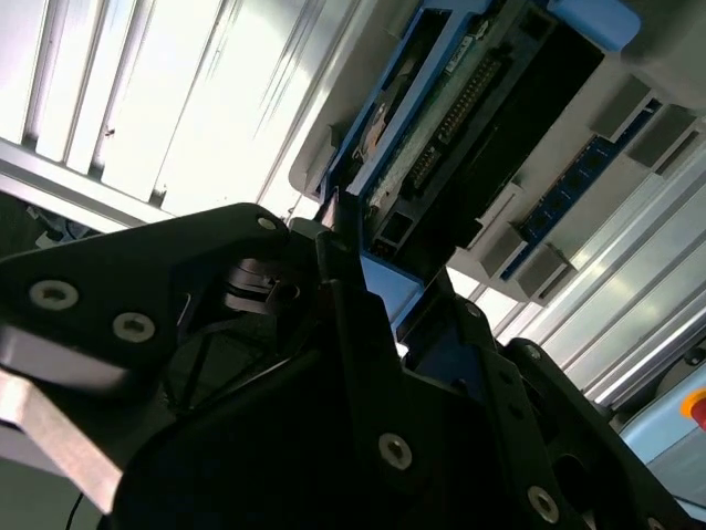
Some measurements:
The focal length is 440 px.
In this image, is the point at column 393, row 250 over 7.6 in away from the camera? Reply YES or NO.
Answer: NO
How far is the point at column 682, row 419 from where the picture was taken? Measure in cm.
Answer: Around 36.8 cm.
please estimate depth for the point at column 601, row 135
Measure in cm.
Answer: 26.0 cm from the camera.
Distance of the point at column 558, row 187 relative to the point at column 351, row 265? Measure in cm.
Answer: Approximately 22.2 cm.
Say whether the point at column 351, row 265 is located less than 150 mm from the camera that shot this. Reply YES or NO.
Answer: YES
